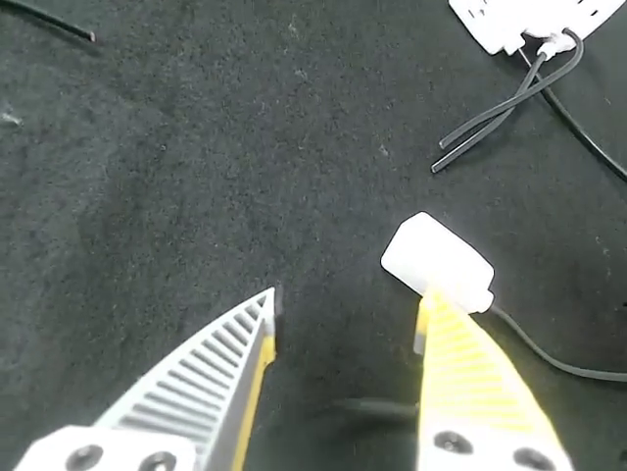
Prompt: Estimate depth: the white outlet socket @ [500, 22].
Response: About 28.5 cm.

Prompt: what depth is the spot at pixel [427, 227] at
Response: Somewhere near 21.0 cm.

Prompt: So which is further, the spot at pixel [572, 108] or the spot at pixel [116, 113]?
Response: The spot at pixel [572, 108] is the farther one.

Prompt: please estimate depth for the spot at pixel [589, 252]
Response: The spot at pixel [589, 252] sits about 25.6 cm away.

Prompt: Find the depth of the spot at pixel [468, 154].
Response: 25.7 cm from the camera.

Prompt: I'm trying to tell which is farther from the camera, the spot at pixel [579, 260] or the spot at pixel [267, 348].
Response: The spot at pixel [579, 260], I'd say.

